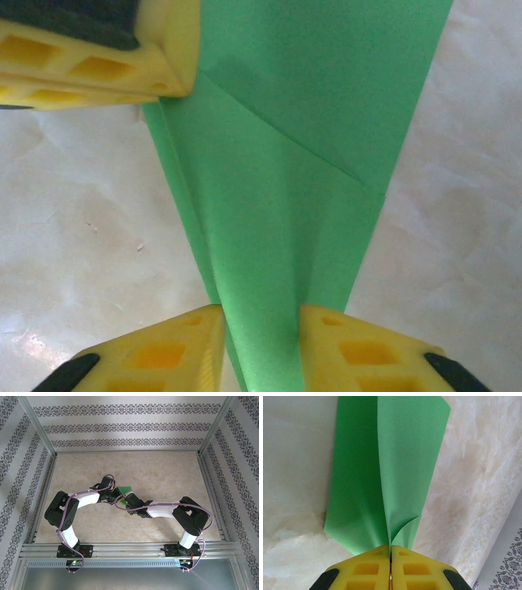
* **lateral and vertical fingertip move to the paper at pixel column 293, row 163 (m):** right: 0.011, then up: 0.035
* **the paper at pixel column 293, row 163 observed depth (m):** 0.112
